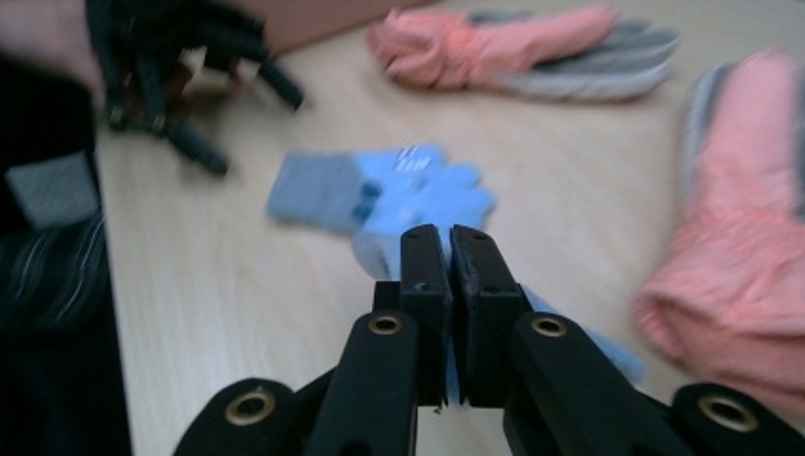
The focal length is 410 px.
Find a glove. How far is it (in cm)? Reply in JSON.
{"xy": [580, 56], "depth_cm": 29.7}
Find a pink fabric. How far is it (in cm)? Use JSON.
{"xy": [720, 308], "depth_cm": 15.8}
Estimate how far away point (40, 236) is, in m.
0.32
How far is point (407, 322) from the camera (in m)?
0.07
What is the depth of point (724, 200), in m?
0.19
